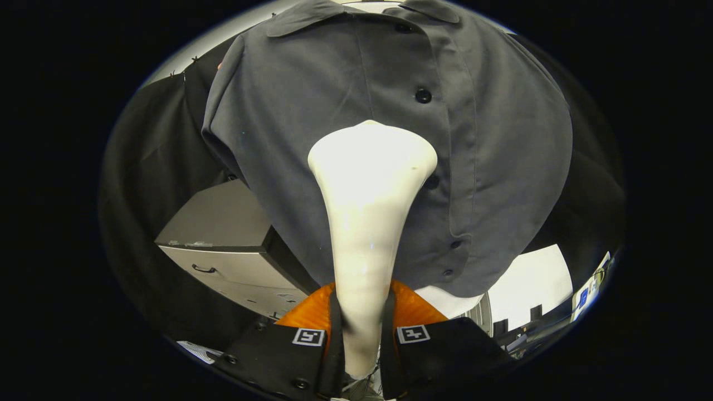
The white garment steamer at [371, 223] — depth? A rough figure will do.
10 cm
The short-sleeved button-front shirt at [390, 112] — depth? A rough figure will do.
14 cm
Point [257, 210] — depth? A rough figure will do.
31 cm
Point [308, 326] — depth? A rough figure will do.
7 cm
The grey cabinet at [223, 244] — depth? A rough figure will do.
24 cm
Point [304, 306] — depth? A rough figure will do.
9 cm
